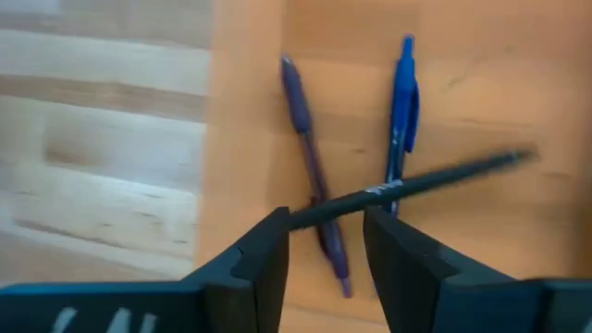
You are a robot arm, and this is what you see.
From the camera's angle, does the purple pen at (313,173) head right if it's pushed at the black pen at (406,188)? yes
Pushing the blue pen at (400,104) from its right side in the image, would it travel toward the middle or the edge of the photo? the middle
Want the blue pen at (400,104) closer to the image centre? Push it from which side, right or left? right
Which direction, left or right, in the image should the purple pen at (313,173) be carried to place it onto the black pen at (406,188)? right
